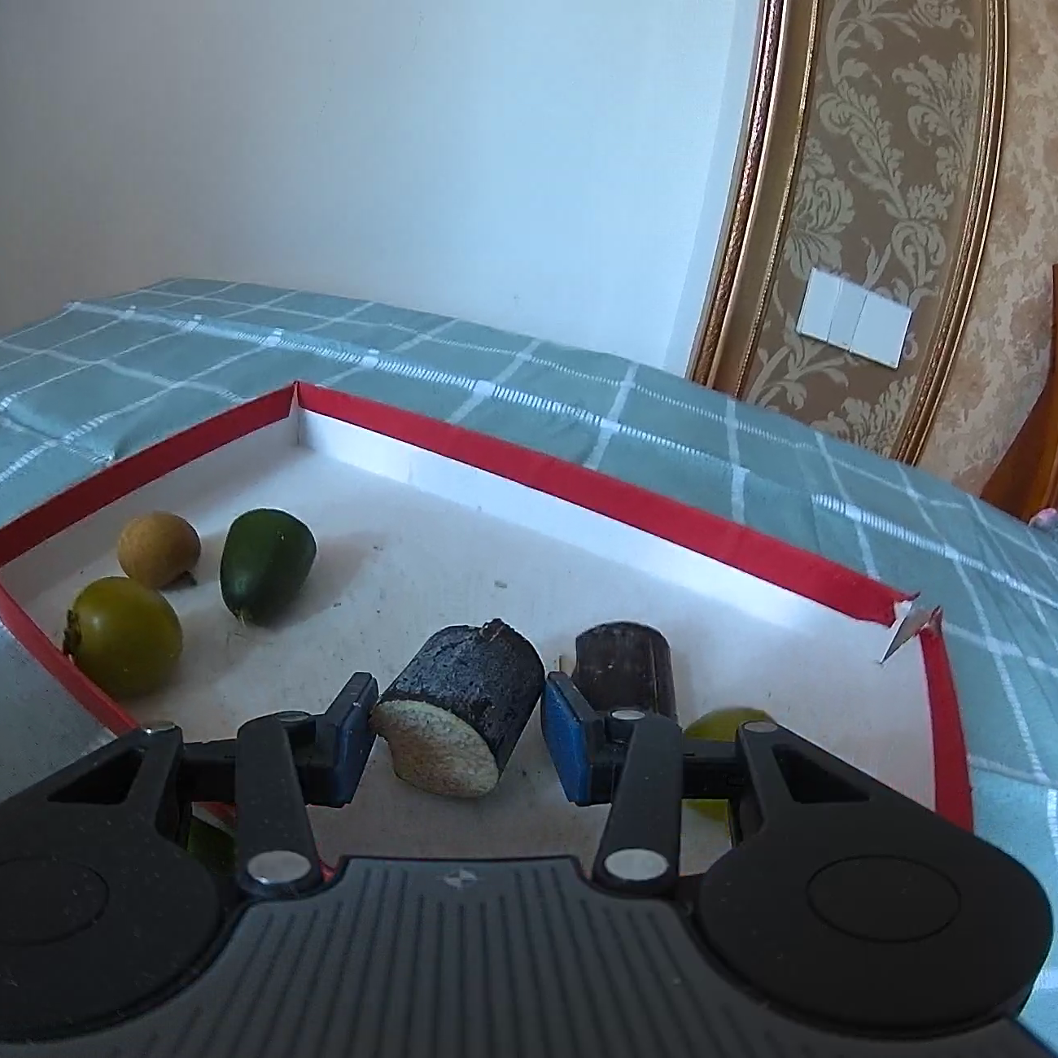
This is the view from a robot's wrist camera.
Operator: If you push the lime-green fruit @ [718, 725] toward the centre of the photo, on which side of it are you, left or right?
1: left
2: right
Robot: 2
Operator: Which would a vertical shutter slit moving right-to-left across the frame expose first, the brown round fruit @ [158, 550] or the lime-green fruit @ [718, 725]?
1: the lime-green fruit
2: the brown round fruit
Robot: 1
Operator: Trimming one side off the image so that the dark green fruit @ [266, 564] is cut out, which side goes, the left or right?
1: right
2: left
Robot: 2
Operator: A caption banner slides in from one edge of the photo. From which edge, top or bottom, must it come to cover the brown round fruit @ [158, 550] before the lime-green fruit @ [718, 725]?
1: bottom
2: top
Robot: 2
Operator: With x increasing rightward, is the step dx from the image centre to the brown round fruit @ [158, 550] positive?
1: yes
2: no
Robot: 2
